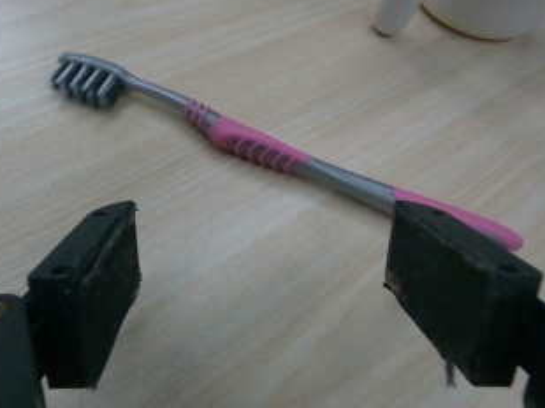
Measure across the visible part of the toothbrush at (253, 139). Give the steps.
Real span: about 18.8 cm
Edge pixels: (58, 69), (521, 237)
Span in pixels = sqrt((521 - 58)^2 + (237 - 69)^2) = 493 px
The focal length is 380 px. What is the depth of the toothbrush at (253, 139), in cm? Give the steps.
Depth = focal length * real span / span in pixels = 380 * 18.8 / 493 = 14.5 cm
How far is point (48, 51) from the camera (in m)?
0.164
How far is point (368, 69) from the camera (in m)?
0.181
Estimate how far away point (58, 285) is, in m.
0.063
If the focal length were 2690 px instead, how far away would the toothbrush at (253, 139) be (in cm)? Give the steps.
Depth = focal length * real span / span in pixels = 2690 * 18.8 / 493 = 102.6 cm
